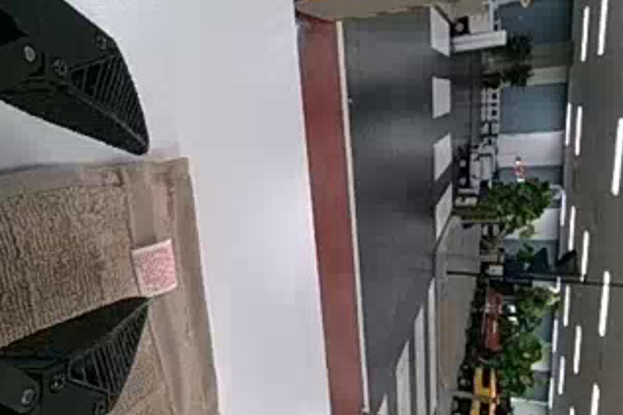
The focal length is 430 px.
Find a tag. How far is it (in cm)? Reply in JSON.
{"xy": [154, 266], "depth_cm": 22.2}
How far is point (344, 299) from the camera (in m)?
2.920
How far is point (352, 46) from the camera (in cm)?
295.1
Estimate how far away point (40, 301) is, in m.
0.178
